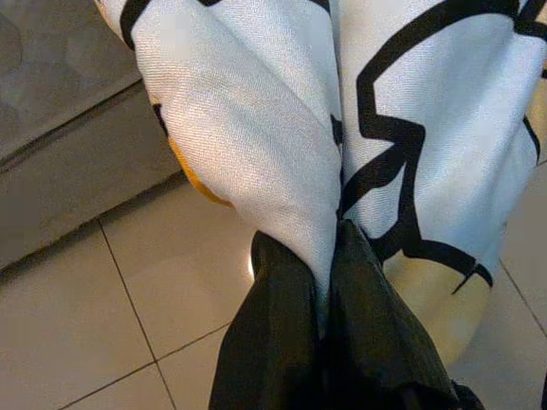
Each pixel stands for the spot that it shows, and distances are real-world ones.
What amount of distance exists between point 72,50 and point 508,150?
0.312 meters

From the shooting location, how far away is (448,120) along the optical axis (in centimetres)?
10.2

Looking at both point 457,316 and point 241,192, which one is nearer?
point 241,192

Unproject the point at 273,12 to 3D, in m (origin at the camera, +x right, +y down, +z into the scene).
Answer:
(0.000, -0.046, 0.092)

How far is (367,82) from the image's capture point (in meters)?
0.099

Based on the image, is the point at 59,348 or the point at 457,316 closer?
the point at 457,316

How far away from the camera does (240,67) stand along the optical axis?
0.280ft

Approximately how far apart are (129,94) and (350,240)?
0.354 metres

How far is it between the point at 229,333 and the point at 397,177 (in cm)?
5.9

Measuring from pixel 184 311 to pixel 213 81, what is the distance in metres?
0.605

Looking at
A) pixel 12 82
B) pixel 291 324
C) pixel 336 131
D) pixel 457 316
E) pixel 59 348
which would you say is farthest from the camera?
pixel 59 348

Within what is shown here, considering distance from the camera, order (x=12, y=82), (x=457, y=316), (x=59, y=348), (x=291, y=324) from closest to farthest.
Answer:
(x=291, y=324) → (x=457, y=316) → (x=12, y=82) → (x=59, y=348)

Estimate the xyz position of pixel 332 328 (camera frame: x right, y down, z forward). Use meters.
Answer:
(0.011, 0.022, 0.069)

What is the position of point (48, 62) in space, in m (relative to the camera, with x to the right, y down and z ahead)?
(-0.175, -0.111, 0.302)

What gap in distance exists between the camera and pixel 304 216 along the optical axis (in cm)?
7.6

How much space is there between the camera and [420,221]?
10.0cm

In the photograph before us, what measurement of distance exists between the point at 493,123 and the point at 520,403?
1.952 ft

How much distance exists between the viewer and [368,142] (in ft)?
0.319

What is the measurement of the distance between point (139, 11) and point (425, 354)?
0.311 ft

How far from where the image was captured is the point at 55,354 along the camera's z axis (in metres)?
0.673

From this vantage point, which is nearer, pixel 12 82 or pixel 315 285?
pixel 315 285

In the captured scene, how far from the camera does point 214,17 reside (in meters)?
0.092

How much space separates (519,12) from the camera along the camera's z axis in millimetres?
111
